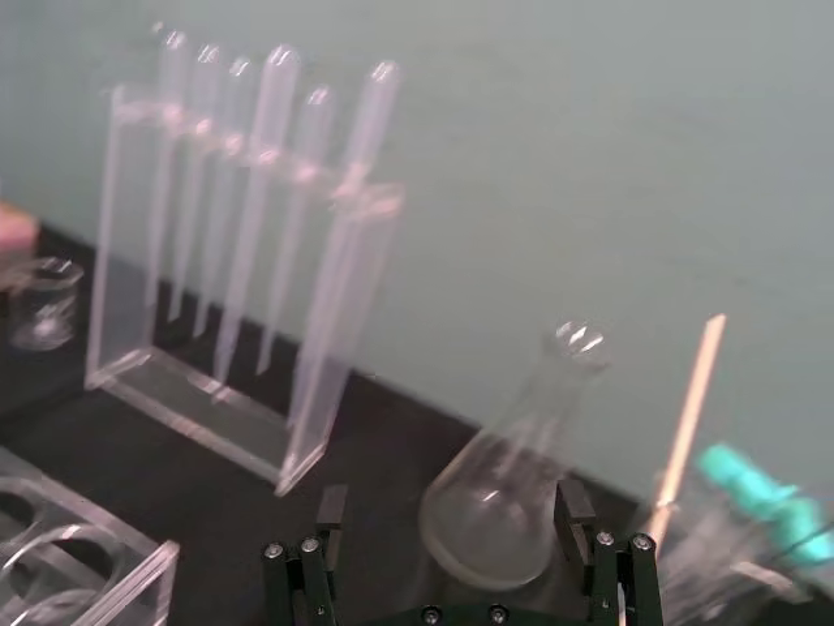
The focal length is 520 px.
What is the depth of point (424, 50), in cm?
60.5
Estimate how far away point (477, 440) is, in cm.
30.6
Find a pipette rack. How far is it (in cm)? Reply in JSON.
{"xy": [154, 172], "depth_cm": 30.0}
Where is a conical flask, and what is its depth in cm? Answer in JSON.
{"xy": [488, 531], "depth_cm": 30.6}
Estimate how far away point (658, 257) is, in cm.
59.1
